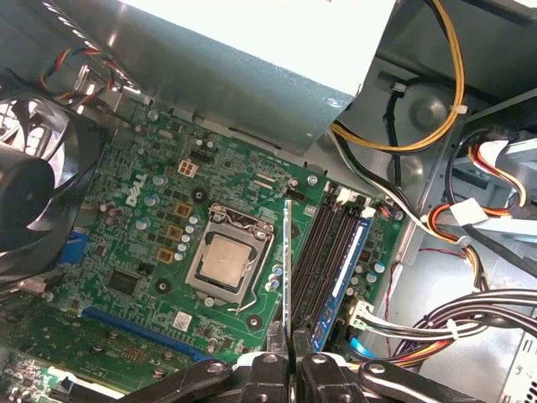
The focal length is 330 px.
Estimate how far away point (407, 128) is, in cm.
27.2
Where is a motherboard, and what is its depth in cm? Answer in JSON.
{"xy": [172, 285], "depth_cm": 25.6}
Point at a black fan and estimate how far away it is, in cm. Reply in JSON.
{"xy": [51, 146], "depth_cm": 18.7}
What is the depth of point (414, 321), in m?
0.28
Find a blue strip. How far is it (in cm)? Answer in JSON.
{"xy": [131, 327], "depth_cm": 24.7}
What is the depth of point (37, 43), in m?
0.16
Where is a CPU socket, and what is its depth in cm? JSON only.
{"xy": [236, 243], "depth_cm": 25.1}
